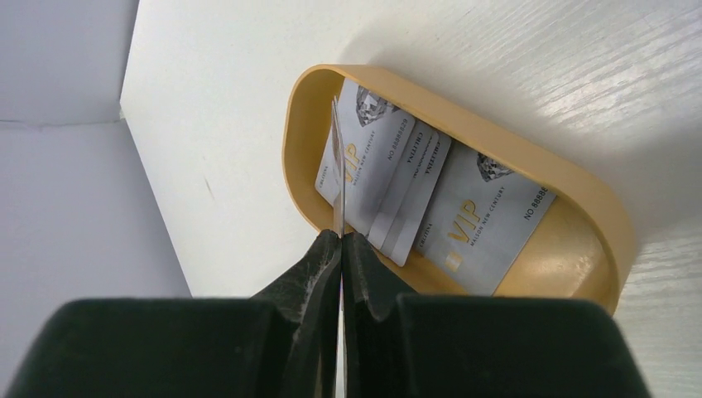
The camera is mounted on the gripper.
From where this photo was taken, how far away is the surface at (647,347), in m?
0.149 m
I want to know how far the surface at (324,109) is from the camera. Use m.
0.231 m
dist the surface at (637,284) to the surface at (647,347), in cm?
2.8 cm
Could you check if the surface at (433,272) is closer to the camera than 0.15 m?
No
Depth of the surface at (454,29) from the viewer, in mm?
175 mm
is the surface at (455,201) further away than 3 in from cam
Yes
